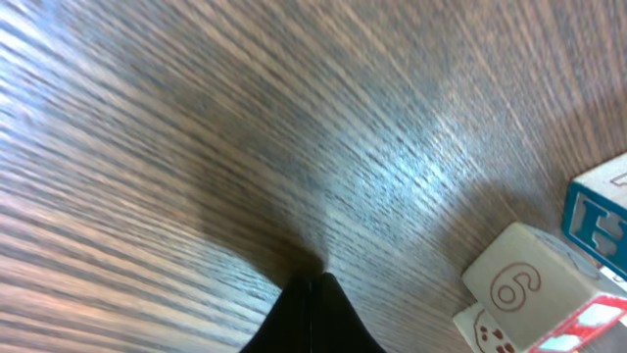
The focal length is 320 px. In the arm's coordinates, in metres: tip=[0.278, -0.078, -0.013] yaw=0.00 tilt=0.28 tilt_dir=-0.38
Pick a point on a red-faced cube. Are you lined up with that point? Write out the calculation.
Red-faced cube: at (554, 303)
Spot straight below the gripper: (309, 282)
Gap right in the image ≈ 0.067 m
Gap up in the image ≈ -0.001 m
Image right, in the arm's axes = (cos(yaw), sin(yaw)) = (cos(0.00), sin(0.00)) = (1.000, 0.000)
Image up, in the arm's axes = (-sin(yaw), cos(yaw)) = (0.000, 1.000)
Move = gap right × image right + gap up × image up = 0.067 × (1.000, 0.000) + (-0.001) × (0.000, 1.000) = (0.067, -0.001) m
New position = tip + move = (0.278, -0.078) + (0.067, -0.001) = (0.345, -0.079) m
Distance to move = √(0.067² + (-0.001)²) = 0.067 m
Lined up (within 0.02 m)? 0.067 ≥ 0.02, so no
